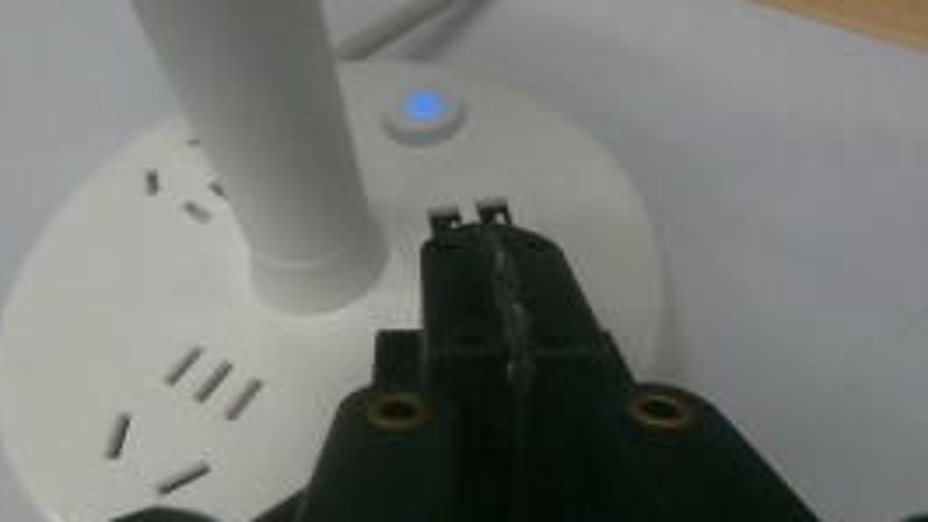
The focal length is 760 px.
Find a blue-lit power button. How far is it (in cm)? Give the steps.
Position in the image: (428, 110)
Edge pixels: (386, 117), (464, 117)
Size in pixels = 464 - 386 = 78 px
Actual size: about 1.5 cm
Distance = focal length * actual size / size in pixels = 760 * 1.5 / 78 = 14.6 cm
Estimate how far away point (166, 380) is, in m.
0.120
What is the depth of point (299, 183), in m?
0.107
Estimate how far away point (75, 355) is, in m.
0.126
